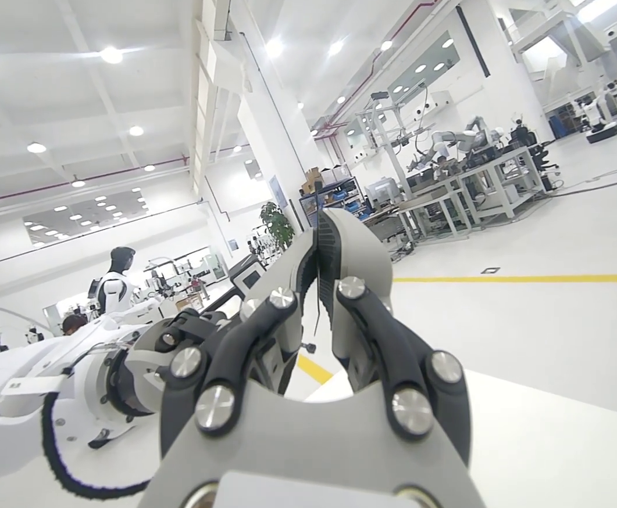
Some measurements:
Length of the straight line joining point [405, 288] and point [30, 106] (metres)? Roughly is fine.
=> Approximately 5.7 m
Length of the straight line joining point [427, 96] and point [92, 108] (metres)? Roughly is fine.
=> Approximately 6.3 m
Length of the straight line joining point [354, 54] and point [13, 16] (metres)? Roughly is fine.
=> Approximately 4.8 m
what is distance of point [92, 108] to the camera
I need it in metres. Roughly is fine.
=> Approximately 4.1 m
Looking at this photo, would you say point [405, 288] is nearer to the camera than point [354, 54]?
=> Yep
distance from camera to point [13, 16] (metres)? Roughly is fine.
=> Approximately 2.6 m
